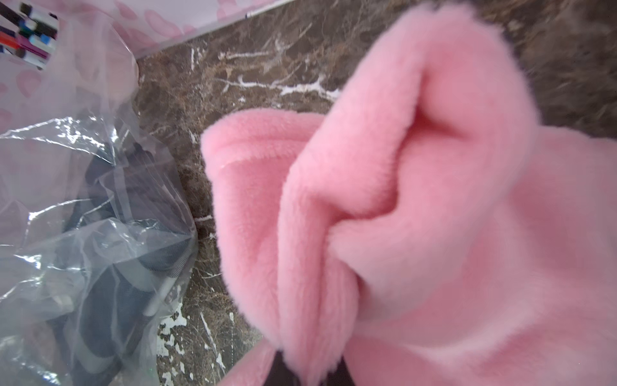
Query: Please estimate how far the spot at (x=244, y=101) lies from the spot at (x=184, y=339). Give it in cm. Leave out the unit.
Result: 33.6
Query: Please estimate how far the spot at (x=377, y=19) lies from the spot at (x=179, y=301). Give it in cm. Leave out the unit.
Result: 44.3
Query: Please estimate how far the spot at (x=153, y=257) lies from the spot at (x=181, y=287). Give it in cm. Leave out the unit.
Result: 8.1
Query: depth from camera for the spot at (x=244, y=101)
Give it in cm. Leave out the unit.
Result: 31.4
